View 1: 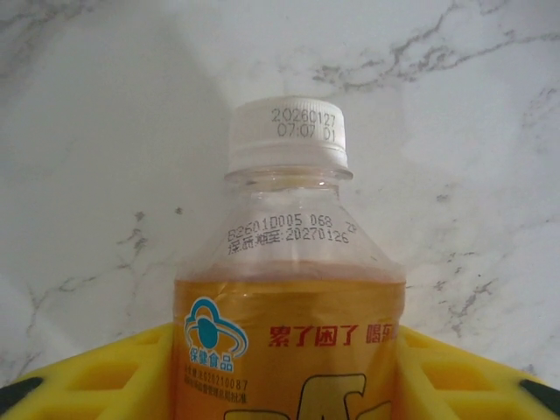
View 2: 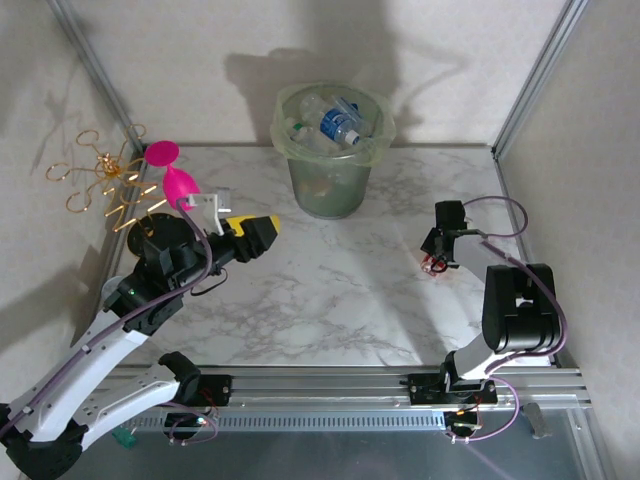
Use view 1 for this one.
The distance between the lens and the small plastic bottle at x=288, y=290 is 0.068 m.
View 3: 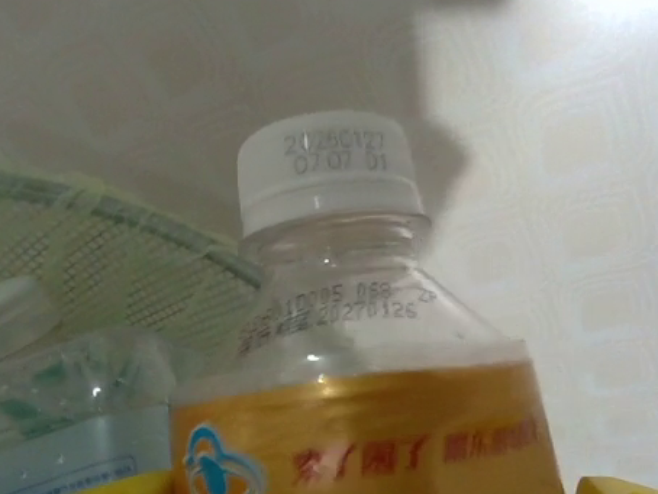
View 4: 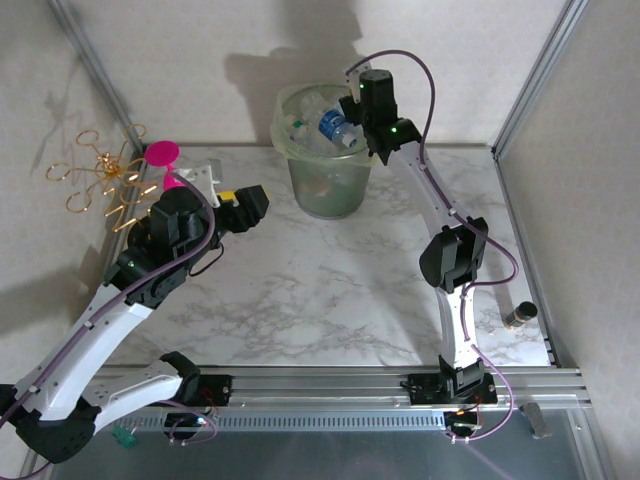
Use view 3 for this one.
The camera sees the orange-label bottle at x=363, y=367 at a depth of 0.075 m.
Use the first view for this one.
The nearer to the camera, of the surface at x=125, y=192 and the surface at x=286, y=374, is the surface at x=286, y=374.
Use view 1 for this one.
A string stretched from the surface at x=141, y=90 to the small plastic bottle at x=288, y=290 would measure 0.105 m.
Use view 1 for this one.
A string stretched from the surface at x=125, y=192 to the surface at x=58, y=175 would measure 0.029 m.
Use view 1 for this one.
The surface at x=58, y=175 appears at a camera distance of 0.134 m.
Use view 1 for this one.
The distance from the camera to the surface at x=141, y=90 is 0.132 m.
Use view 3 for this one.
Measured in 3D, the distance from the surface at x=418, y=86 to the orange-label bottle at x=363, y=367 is 0.172 m.
